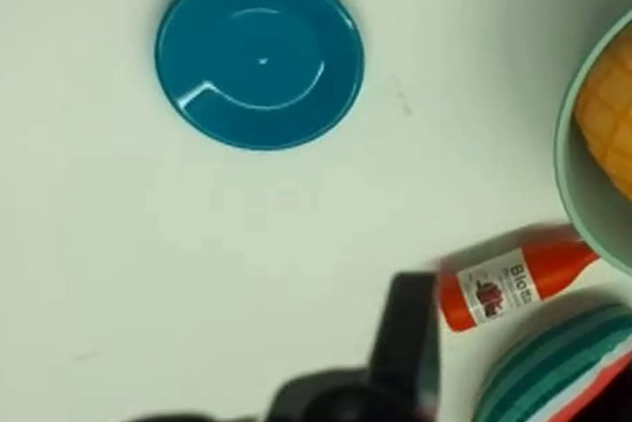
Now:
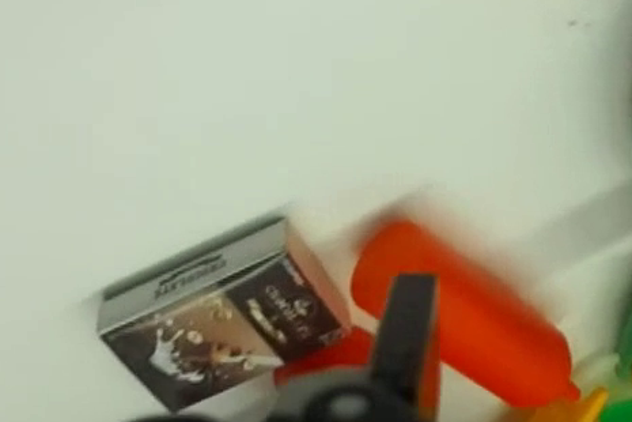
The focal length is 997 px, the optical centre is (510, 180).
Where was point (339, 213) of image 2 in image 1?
out of view
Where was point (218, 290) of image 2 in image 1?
out of view
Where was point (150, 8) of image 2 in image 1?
[229, 295]
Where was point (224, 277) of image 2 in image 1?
out of view
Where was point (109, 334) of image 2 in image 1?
out of view
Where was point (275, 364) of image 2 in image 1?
out of view
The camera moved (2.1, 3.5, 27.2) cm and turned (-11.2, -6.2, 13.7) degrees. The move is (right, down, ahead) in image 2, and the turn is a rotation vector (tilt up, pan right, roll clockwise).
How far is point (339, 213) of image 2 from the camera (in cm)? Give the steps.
Same point in image 1: out of view, so can't triangulate
Depth: about 36.0 cm
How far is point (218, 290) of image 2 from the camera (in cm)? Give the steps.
Same point in image 1: out of view, so can't triangulate
Depth: about 34.4 cm
